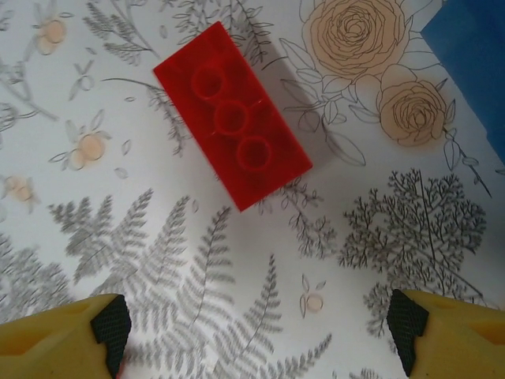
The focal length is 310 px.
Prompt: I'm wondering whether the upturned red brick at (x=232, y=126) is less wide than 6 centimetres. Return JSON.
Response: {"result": true}

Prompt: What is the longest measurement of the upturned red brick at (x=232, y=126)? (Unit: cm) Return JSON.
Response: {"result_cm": 6.3}

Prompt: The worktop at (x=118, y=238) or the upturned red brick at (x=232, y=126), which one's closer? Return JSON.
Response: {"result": "upturned red brick"}

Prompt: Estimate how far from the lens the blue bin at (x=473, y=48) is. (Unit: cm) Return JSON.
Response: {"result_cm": 8.7}

